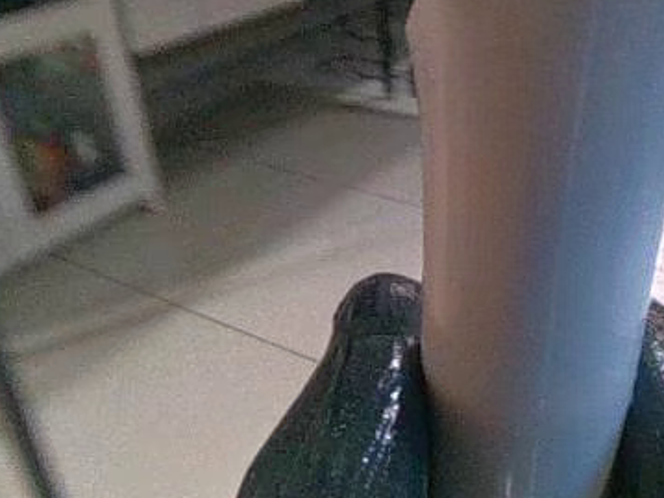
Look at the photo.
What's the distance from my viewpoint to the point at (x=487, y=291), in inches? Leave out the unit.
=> 2
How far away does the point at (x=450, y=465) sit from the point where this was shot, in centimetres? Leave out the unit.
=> 7
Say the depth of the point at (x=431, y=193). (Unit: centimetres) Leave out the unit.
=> 6
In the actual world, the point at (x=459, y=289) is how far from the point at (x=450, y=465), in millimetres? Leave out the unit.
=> 19
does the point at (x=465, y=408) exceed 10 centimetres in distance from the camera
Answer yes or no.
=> no
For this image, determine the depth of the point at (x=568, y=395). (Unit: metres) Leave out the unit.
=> 0.06
